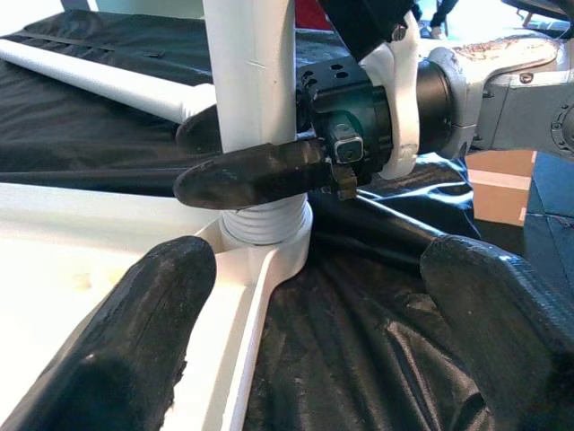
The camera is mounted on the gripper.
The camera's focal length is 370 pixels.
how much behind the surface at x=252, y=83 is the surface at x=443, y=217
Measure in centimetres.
9.4 centimeters.
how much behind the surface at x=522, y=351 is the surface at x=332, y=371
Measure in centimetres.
10.5 centimeters.
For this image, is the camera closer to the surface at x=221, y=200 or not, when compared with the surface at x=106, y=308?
No.
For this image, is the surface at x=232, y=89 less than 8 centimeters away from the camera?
No.
